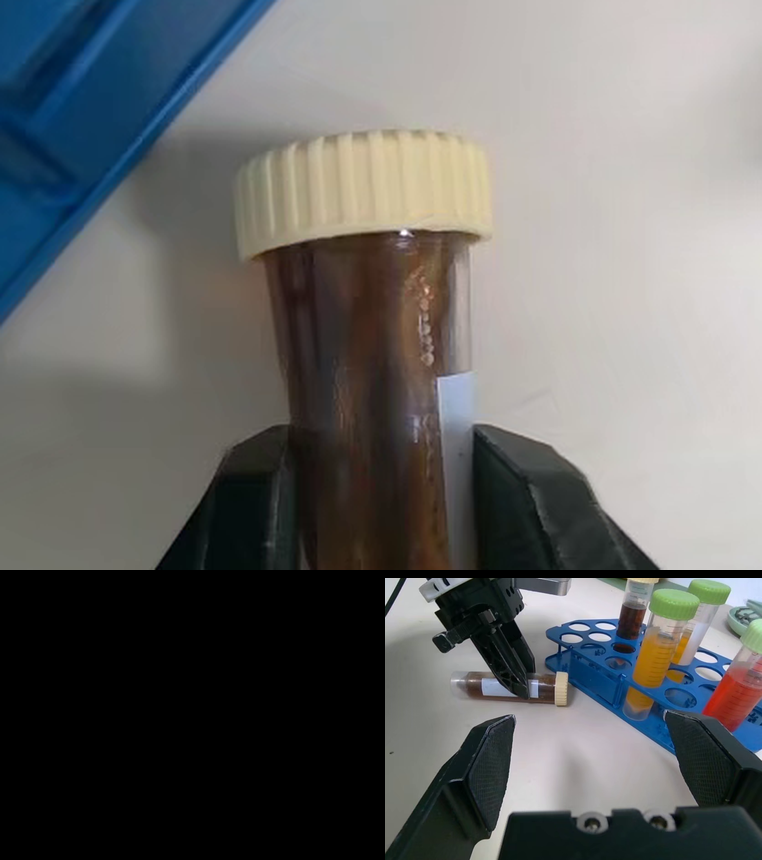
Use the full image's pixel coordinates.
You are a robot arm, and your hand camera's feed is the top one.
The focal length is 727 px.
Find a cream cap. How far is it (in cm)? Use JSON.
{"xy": [363, 193], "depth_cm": 8.0}
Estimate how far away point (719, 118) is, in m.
0.110
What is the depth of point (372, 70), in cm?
10.8
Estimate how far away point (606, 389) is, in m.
0.111
